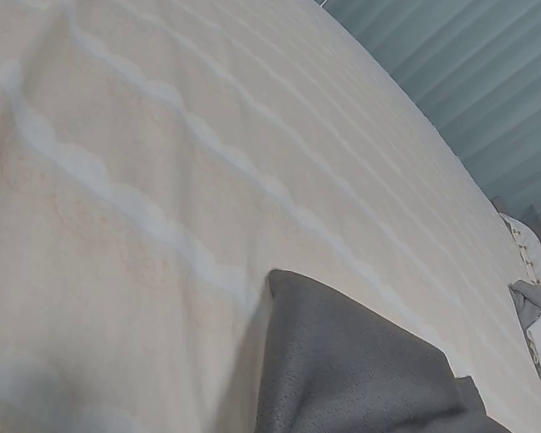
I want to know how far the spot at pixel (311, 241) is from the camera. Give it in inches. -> Estimated at 7.3 inches.
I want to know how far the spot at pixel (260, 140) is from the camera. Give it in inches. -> Estimated at 8.4 inches.
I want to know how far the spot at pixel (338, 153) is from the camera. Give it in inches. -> Estimated at 11.6 inches.
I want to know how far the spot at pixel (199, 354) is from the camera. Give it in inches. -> Estimated at 4.0 inches.
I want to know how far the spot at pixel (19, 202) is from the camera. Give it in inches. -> Estimated at 3.6 inches.
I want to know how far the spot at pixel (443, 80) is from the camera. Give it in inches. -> Estimated at 52.7 inches.
